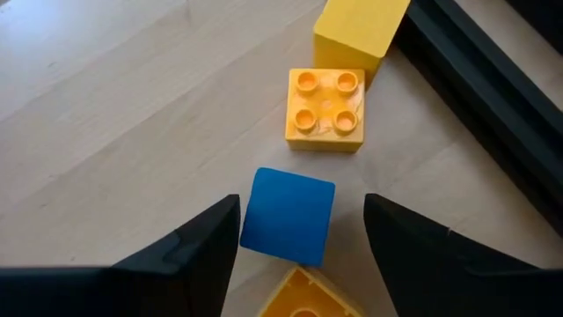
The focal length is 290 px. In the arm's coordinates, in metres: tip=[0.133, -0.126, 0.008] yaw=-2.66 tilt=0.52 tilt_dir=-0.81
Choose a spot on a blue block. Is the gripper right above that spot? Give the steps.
Blue block: at (292, 197)
Where the gripper would land: (310, 207)
Gap right in the picture ~ -0.007 m
Gap up in the picture ~ 0.005 m
Picture right, in the arm's axes = (cos(yaw), sin(yaw)) = (cos(-2.66), sin(-2.66)) = (-0.886, -0.463)
Picture up, in the arm's axes = (-sin(yaw), cos(yaw)) = (0.463, -0.886)
Move = gap right * picture right + gap up * picture up = -0.007 * (-0.886, -0.463) + 0.005 * (0.463, -0.886) = (0.009, -0.001) m
New position = tip + move = (0.133, -0.126) + (0.009, -0.001) = (0.142, -0.127) m
Distance to move = sqrt(0.009**2 + (-0.001)**2) = 0.009 m
Lined up (within 0.02 m)? 0.009 < 0.02, so yes
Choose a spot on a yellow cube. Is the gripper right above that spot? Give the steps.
Yellow cube: at (303, 298)
Where the gripper would land: (310, 207)
Gap right in the picture ~ -0.003 m
Gap up in the picture ~ -0.033 m
Picture right, in the arm's axes = (cos(yaw), sin(yaw)) = (cos(-2.66), sin(-2.66)) = (-0.886, -0.463)
Picture up, in the arm's axes = (-sin(yaw), cos(yaw)) = (0.463, -0.886)
Move = gap right * picture right + gap up * picture up = -0.003 * (-0.886, -0.463) + (-0.033) * (0.463, -0.886) = (-0.013, 0.031) m
New position = tip + move = (0.133, -0.126) + (-0.013, 0.031) = (0.120, -0.095) m
Distance to move = sqrt((-0.013)**2 + 0.031**2) = 0.034 m
Lined up (within 0.02 m)? 0.034 >= 0.02, so no
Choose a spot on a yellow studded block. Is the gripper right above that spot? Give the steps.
Yellow studded block: at (325, 95)
Where the gripper would land: (310, 207)
Gap right in the picture ~ 0.006 m
Gap up in the picture ~ 0.046 m
Picture right, in the arm's axes = (cos(yaw), sin(yaw)) = (cos(-2.66), sin(-2.66)) = (-0.886, -0.463)
Picture up, in the arm's axes = (-sin(yaw), cos(yaw)) = (0.463, -0.886)
Move = gap right * picture right + gap up * picture up = 0.006 * (-0.886, -0.463) + 0.046 * (0.463, -0.886) = (0.016, -0.044) m
New position = tip + move = (0.133, -0.126) + (0.016, -0.044) = (0.149, -0.170) m
Distance to move = sqrt(0.016**2 + (-0.044)**2) = 0.047 m
Lined up (within 0.02 m)? 0.047 >= 0.02, so no
